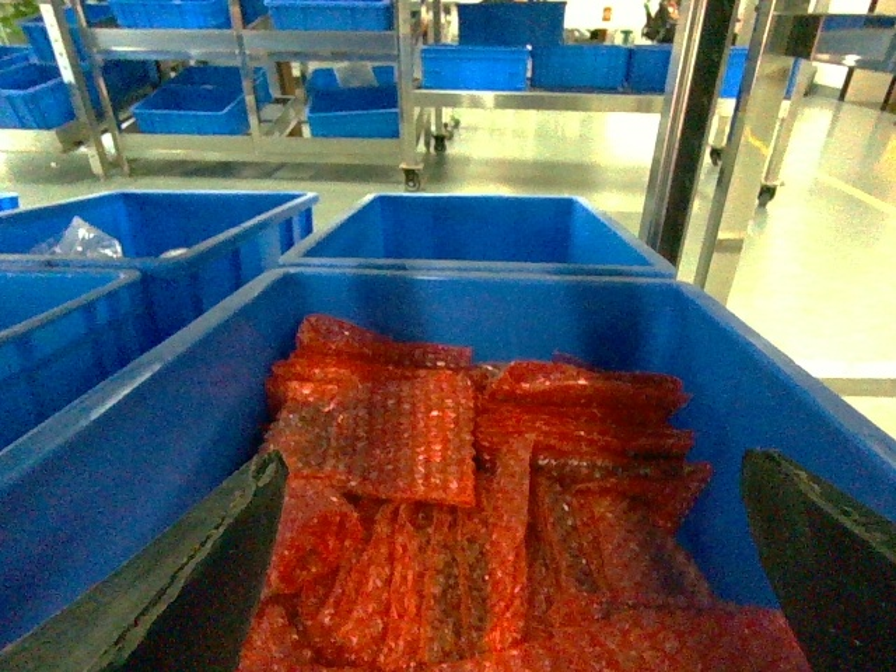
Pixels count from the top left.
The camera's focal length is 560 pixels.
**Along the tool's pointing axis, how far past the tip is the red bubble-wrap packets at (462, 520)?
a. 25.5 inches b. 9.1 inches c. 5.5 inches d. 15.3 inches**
c

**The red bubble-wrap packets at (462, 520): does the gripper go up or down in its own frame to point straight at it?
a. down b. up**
a

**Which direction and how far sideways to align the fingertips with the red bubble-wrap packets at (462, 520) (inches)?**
left 0.3 inches

